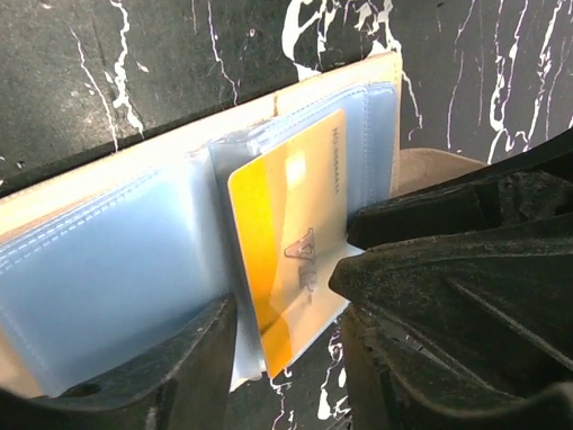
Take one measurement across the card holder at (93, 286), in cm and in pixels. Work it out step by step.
Actual size ≈ 6.0 cm
Edges: (3, 332), (220, 224)
Size in the image = √((220 - 3)² + (332 - 224)²) = 242 px
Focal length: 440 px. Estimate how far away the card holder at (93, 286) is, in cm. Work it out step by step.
Distance from the camera = focal length · actual size / size in the image = 440 · 6.0 / 242 = 10.9 cm
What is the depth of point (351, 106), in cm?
14.7
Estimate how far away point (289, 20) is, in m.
0.125
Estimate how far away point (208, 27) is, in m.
0.110
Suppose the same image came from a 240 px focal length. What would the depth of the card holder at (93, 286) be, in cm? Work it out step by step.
Distance from the camera = focal length · actual size / size in the image = 240 · 6.0 / 242 = 6.0 cm
